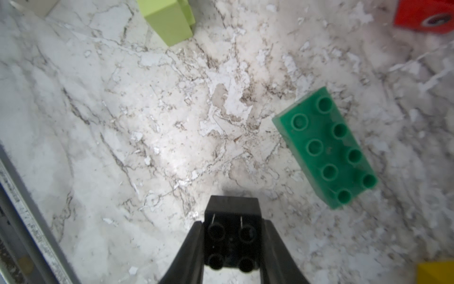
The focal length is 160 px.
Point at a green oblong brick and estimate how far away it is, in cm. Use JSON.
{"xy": [325, 148], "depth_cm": 9.4}
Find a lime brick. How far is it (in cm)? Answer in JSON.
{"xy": [169, 22], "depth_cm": 9.0}
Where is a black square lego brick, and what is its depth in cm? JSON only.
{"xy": [232, 209], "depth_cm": 8.6}
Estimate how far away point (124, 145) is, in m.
0.119
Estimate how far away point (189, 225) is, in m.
0.123
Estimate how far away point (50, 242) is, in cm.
15.1
